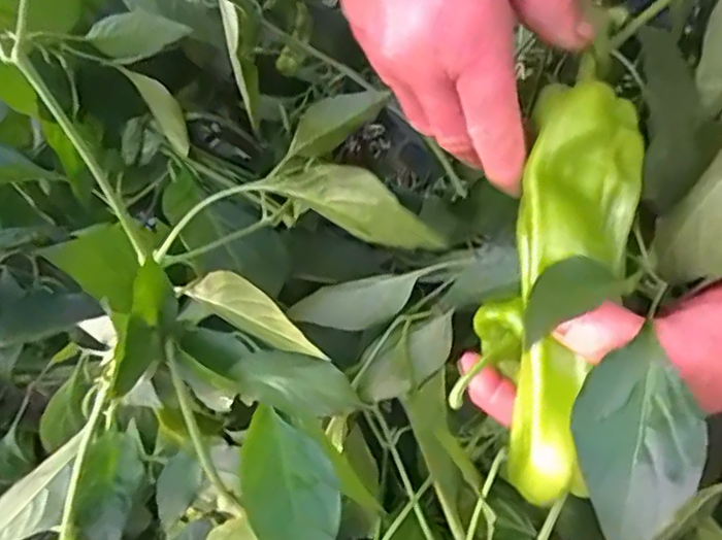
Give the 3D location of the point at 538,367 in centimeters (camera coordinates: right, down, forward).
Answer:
(7.1, 3.9, 27.0)

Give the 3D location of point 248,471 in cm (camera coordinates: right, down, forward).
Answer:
(-4.7, 8.4, 28.3)

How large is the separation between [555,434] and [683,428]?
0.047 meters

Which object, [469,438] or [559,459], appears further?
[469,438]

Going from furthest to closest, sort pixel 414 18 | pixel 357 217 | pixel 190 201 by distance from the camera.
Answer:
pixel 190 201 → pixel 357 217 → pixel 414 18

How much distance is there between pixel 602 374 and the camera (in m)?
0.247

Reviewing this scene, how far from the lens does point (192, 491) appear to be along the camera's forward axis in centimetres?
36.5

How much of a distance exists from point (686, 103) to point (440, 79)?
0.143m

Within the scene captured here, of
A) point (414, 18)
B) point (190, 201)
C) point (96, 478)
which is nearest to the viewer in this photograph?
point (414, 18)

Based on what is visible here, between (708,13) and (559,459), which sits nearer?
(559,459)

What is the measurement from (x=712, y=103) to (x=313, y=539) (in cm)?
27.4

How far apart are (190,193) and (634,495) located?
27.4 cm

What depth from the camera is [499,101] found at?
0.270 metres

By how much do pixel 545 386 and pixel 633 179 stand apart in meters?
0.099

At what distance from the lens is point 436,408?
1.098 feet

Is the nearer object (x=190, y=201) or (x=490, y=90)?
(x=490, y=90)

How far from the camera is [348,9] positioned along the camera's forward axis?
29.5 centimetres

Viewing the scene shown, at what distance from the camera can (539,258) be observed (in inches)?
10.75

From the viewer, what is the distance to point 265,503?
280 mm

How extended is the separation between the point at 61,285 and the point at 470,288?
0.273 metres

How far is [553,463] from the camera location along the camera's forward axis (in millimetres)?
263

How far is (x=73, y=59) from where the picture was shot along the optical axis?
1.206ft

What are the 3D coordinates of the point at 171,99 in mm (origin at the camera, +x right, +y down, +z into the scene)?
(-106, -96, 382)
